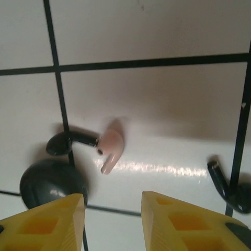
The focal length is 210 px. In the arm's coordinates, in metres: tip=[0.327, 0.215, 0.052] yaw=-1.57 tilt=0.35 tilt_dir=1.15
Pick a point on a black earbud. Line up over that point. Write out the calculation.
Black earbud: pixel (71, 142)
Where the gripper would land: (131, 163)
Offset right in the picture ≈ -0.039 m
Offset up in the picture ≈ 0.011 m
Picture right, in the arm's axes = (cos(yaw), sin(yaw)) = (cos(-1.57), sin(-1.57)) = (0.001, -1.000)
Picture up, in the arm's axes = (-sin(yaw), cos(yaw)) = (1.000, 0.001)
Move = offset right × picture right + offset up × picture up = -0.039 × (0.001, -1.000) + 0.011 × (1.000, 0.001) = (0.011, 0.039) m
Target = tip + move = (0.327, 0.215) + (0.011, 0.039) = (0.338, 0.254) m
Distance to move = √(0.011² + 0.039²) = 0.041 m
Already lined up (within 0.02 m)? 0.041 ≥ 0.02, so no
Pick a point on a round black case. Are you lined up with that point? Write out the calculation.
Round black case: pixel (53, 181)
Where the gripper would land: (131, 163)
Offset right in the picture ≈ -0.047 m
Offset up in the picture ≈ -0.011 m
Picture right, in the arm's axes = (cos(yaw), sin(yaw)) = (cos(-1.57), sin(-1.57)) = (0.001, -1.000)
Picture up, in the arm's axes = (-sin(yaw), cos(yaw)) = (1.000, 0.001)
Move = offset right × picture right + offset up × picture up = -0.047 × (0.001, -1.000) + (-0.011) × (1.000, 0.001) = (-0.011, 0.047) m
Target = tip + move = (0.327, 0.215) + (-0.011, 0.047) = (0.316, 0.262) m
Distance to move = √((-0.011)² + 0.047²) = 0.048 m
Lined up (within 0.02 m)? 0.048 ≥ 0.02, so no
